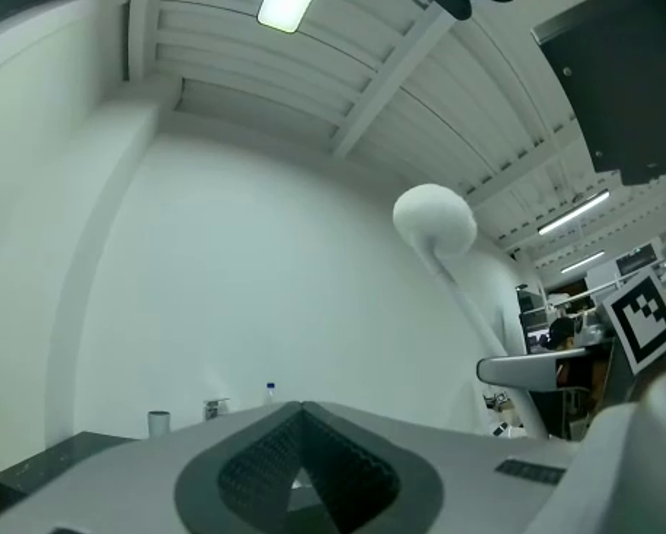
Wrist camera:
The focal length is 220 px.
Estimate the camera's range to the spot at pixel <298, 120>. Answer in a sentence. The z-distance from the camera to the spot at pixel <298, 120> is 1.90 m.
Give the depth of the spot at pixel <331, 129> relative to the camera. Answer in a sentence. The range from the camera to the spot at pixel <331, 129> is 2.05 m.
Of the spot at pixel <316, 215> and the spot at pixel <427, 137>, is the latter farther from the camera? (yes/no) yes
